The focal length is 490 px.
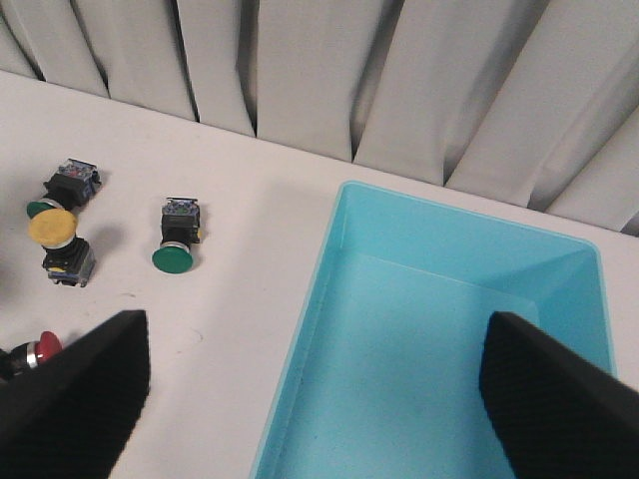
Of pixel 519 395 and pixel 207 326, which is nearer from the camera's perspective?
pixel 519 395

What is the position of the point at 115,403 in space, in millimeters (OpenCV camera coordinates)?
(-40, 35, 98)

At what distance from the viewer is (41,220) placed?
0.426 m

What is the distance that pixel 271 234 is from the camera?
1.780ft

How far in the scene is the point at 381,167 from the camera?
606 mm

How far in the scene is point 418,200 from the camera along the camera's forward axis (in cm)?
44.8

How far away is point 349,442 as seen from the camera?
1.368 ft

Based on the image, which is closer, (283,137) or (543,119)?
(543,119)

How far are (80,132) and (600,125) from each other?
58.3 centimetres

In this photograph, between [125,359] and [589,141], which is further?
[589,141]

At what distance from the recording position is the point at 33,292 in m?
0.469

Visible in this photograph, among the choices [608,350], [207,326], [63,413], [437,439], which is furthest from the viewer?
[207,326]

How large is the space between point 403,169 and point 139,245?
31.6 cm

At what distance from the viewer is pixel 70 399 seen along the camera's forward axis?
0.266 ft

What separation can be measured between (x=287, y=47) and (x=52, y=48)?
305 mm

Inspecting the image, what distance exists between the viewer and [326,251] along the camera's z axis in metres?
0.433

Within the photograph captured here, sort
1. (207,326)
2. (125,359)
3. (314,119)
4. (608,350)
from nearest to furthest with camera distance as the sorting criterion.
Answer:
(125,359) < (608,350) < (207,326) < (314,119)

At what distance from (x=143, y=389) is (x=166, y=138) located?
54.2 centimetres

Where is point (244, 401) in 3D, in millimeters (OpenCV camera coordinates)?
(-63, 152, 432)

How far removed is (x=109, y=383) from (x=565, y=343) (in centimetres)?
43.8

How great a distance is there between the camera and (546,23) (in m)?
0.411

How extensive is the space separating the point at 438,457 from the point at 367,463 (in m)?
0.062

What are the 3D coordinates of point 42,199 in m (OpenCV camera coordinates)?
(-0.275, -0.029, 0.499)
